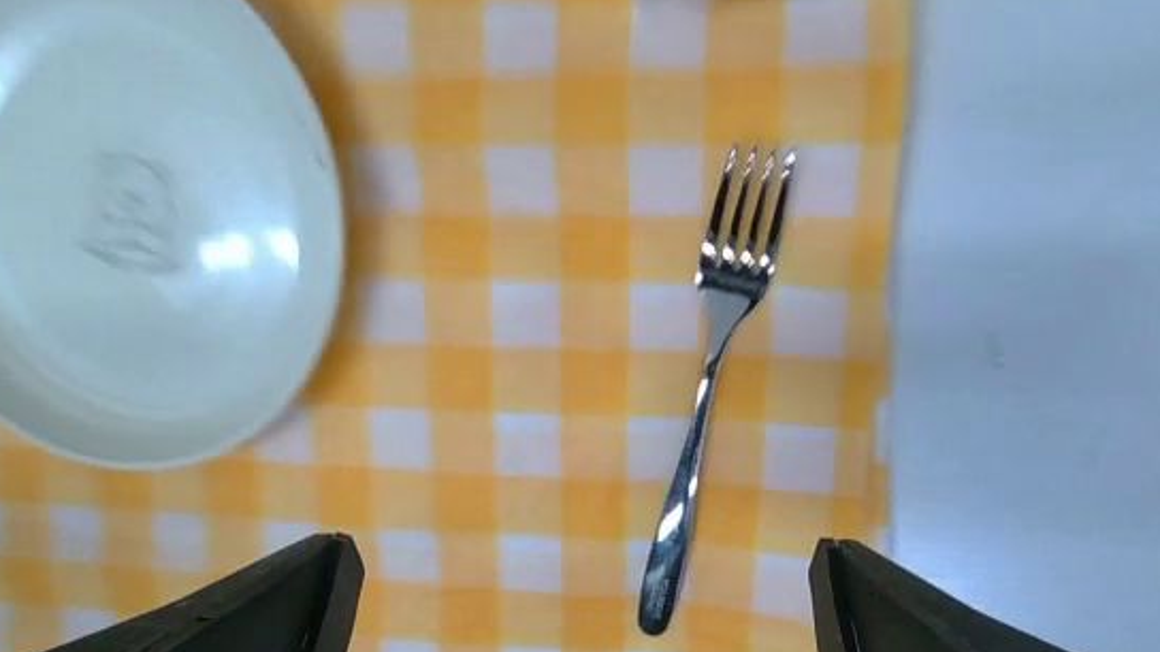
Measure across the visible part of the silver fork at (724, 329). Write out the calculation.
Actual span ≈ 17.5 cm
Opposite edges: (673, 612), (756, 155)
Span in the image = sqrt((756 - 673)^2 + (612 - 155)^2) = 464 px
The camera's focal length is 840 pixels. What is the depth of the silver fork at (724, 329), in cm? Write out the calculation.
Distance from the camera = focal length * actual span / span in the image = 840 * 17.5 / 464 = 31.7 cm
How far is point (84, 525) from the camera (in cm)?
36.6
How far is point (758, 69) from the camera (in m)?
0.281
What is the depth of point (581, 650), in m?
0.345
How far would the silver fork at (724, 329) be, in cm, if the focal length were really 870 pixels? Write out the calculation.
Distance from the camera = focal length * actual span / span in the image = 870 * 17.5 / 464 = 32.8 cm
